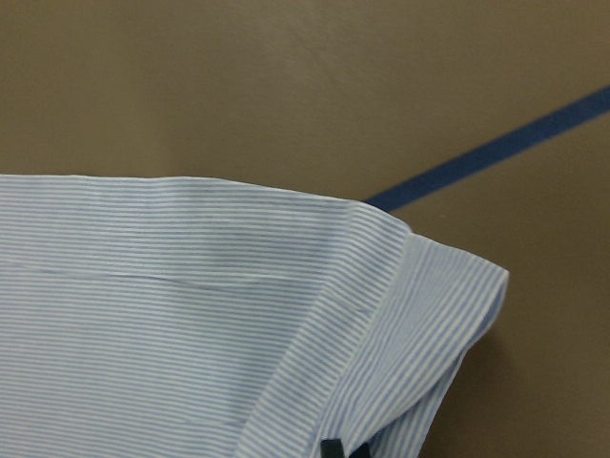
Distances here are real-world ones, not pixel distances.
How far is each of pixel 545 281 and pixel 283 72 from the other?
0.153m

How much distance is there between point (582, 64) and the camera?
0.618 ft

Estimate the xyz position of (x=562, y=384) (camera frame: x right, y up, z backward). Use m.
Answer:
(0.108, -0.066, -0.184)

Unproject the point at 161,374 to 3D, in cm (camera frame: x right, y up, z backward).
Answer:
(-7.2, -7.4, -22.1)

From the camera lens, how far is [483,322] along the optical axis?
0.537ft

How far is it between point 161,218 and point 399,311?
4.99 inches

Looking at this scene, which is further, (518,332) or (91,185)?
(91,185)

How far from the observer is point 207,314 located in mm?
218

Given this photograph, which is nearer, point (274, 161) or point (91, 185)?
point (274, 161)

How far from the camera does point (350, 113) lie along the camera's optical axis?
20.8 centimetres

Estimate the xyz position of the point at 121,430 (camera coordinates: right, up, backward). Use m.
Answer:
(-0.094, -0.103, -0.223)

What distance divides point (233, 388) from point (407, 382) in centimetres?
9.0

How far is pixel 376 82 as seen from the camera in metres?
0.207

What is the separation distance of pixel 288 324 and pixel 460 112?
126 millimetres

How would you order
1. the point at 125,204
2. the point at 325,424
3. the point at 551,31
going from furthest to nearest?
the point at 125,204, the point at 551,31, the point at 325,424

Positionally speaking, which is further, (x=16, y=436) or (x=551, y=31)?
(x=16, y=436)

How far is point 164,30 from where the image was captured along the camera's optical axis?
0.758ft

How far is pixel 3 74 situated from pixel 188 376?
7.92 inches

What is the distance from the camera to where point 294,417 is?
0.191 metres

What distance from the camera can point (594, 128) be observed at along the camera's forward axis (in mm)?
187

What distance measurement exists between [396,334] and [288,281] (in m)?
0.058

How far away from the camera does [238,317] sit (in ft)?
0.705

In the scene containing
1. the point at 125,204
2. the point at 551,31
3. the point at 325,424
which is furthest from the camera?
the point at 125,204
